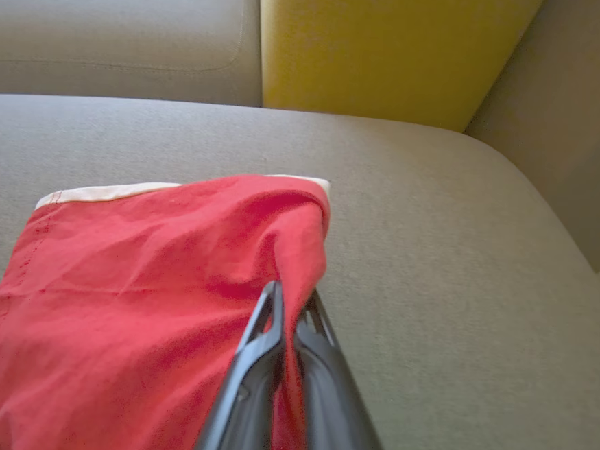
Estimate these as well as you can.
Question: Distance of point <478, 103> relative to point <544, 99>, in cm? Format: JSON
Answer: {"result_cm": 8.4}

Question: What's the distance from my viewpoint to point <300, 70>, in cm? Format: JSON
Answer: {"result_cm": 42.8}

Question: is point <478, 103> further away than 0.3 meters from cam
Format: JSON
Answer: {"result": true}

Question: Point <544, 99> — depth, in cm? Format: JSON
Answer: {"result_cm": 36.3}

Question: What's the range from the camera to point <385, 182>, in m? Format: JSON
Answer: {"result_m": 0.331}

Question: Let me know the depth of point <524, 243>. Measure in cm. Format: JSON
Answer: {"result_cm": 30.9}

